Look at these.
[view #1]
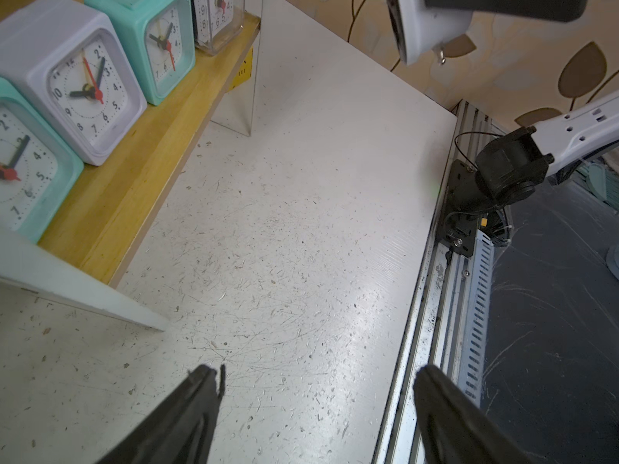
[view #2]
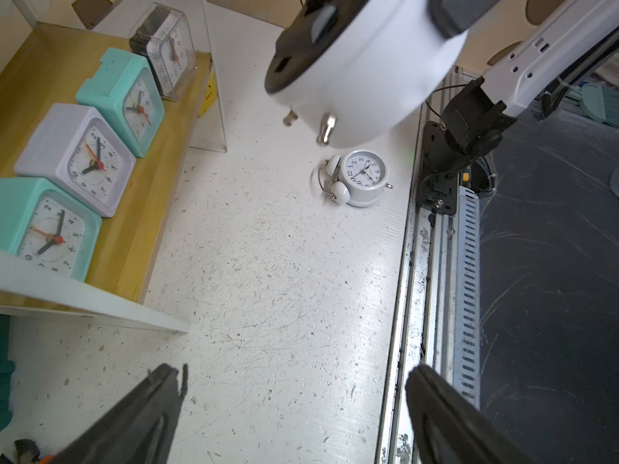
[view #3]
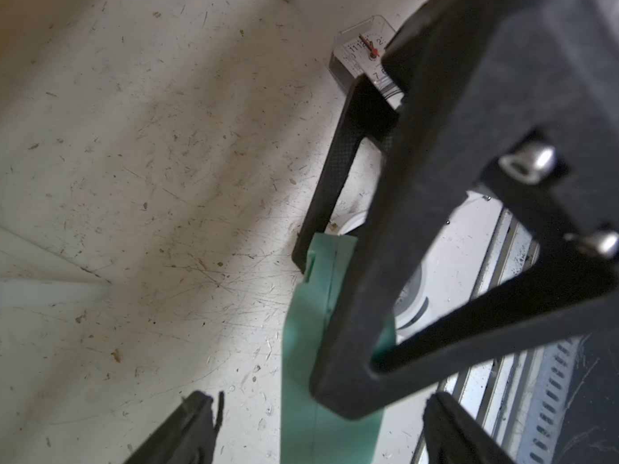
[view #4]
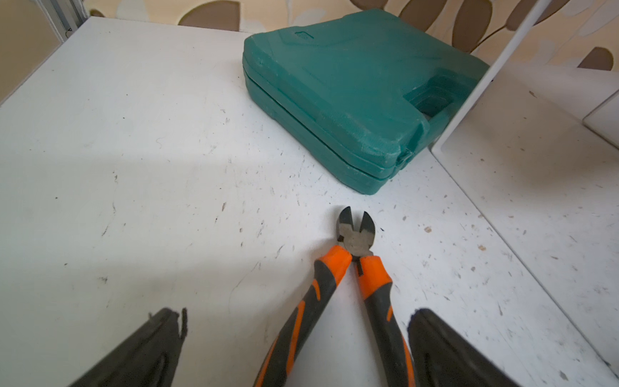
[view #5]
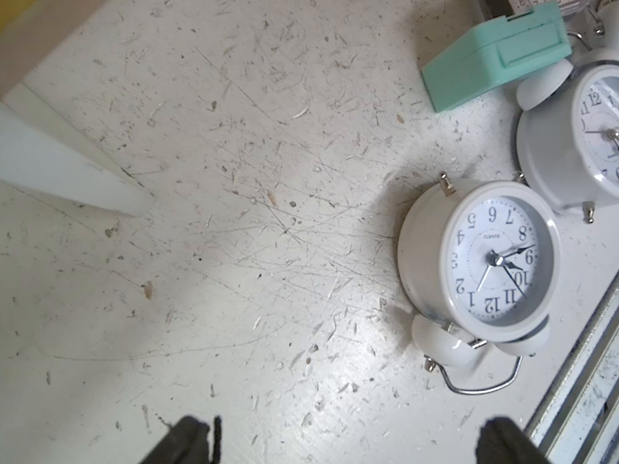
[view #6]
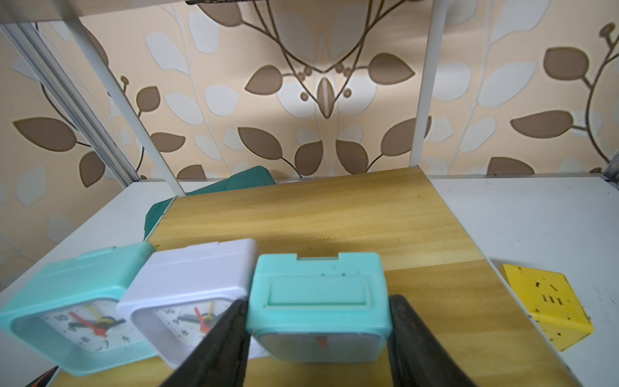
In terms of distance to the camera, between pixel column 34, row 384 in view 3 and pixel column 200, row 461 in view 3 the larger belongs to pixel column 34, row 384 in view 3.
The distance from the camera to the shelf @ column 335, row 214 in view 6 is 20.9 cm.
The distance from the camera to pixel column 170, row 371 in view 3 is 20.4 cm.
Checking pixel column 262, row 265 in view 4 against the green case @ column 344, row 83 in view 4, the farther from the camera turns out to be the green case @ column 344, row 83 in view 4.
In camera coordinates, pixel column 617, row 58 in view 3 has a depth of 3.4 cm.
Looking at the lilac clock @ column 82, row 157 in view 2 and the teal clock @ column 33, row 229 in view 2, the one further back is the lilac clock.
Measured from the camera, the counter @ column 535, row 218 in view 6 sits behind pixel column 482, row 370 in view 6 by 26.5 cm.
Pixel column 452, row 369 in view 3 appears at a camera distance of 6.6 cm.
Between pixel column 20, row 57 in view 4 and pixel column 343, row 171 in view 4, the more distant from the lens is pixel column 20, row 57 in view 4.
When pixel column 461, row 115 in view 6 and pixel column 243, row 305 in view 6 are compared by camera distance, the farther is pixel column 461, row 115 in view 6.
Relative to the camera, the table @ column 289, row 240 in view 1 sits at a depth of 36.6 cm.
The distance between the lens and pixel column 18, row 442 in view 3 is 18.0 cm.
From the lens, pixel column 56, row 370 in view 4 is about 11.7 cm away.
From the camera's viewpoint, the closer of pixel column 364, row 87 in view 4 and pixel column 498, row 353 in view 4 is pixel column 498, row 353 in view 4.
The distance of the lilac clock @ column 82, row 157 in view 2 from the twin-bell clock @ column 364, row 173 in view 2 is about 36.3 cm.
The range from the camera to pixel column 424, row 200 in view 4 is 22.6 cm.
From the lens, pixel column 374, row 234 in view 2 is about 43.7 cm away.
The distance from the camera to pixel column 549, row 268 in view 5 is 21.2 cm.
